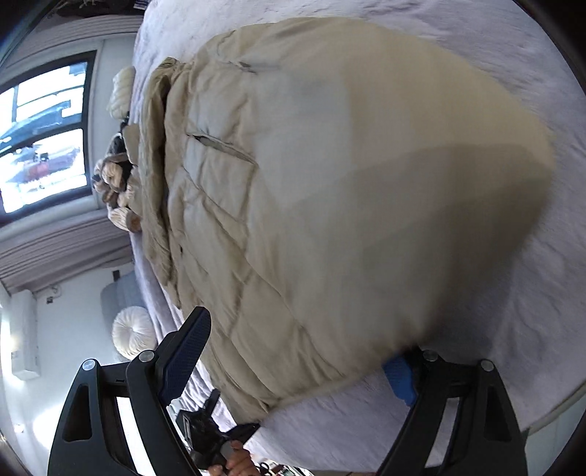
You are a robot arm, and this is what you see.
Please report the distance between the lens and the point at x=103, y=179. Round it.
72 centimetres

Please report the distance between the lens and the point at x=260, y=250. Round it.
10 centimetres

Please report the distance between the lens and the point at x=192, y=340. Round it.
9 centimetres

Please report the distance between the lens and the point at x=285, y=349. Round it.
11 centimetres

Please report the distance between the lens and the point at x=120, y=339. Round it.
106 centimetres

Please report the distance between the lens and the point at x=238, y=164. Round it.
10 centimetres

